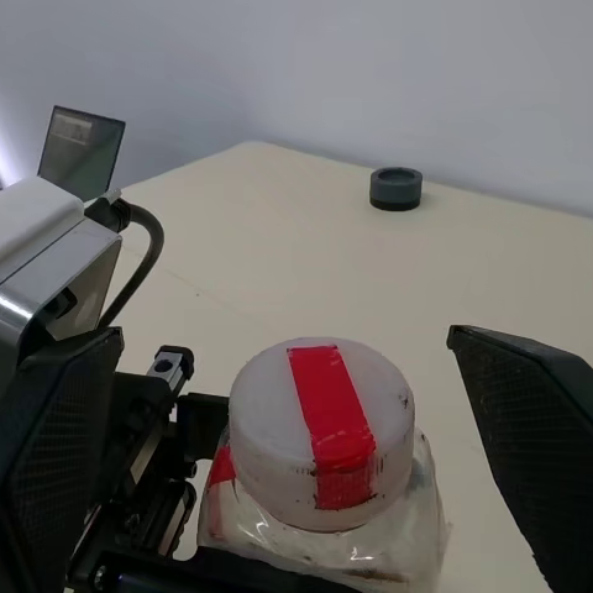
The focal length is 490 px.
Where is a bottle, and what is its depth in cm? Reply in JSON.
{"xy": [321, 488], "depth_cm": 8.1}
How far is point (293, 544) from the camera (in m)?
0.09
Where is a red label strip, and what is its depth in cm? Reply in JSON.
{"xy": [344, 441], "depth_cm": 8.0}
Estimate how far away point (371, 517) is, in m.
0.09
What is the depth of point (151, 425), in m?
0.14
